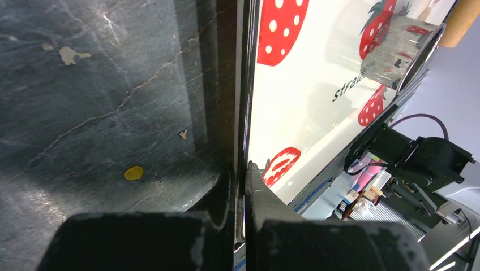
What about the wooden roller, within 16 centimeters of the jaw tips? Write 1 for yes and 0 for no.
0

